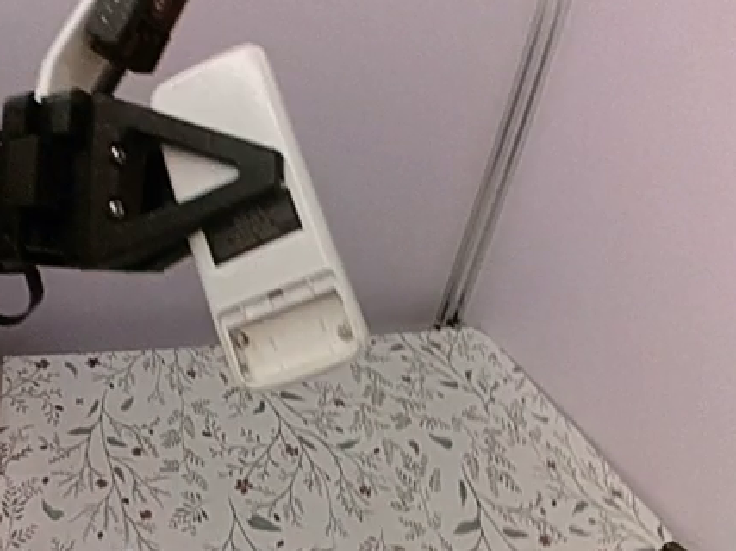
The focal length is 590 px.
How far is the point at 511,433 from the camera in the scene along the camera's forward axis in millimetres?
718

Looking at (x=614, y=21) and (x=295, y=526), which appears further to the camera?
(x=614, y=21)

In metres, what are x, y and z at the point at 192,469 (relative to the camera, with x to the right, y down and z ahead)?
(-0.178, 0.194, 0.552)

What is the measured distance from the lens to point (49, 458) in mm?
510

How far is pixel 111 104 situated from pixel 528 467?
62.5 cm

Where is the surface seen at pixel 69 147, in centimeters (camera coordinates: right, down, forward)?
(-11.0, -4.8, 19.6)

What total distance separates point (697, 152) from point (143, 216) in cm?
60.3

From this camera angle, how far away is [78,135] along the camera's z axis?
19.5 centimetres

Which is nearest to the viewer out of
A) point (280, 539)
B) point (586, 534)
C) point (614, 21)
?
point (280, 539)

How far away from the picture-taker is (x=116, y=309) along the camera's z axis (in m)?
0.707

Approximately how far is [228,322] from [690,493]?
62.5 centimetres

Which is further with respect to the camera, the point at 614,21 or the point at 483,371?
the point at 483,371

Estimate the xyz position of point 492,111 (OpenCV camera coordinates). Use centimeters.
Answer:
(18.0, -24.0, 82.3)

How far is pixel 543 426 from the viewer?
0.742 m

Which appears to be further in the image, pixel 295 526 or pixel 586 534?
pixel 586 534

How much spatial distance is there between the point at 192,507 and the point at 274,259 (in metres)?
0.399

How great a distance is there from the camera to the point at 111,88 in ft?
0.792

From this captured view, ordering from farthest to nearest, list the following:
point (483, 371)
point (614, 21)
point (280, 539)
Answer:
point (483, 371) → point (614, 21) → point (280, 539)

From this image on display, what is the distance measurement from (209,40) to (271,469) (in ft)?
1.523

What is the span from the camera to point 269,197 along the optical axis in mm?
213

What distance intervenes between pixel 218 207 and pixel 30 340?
603 millimetres

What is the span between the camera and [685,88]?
1.953ft

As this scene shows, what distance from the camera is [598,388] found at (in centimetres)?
72.4
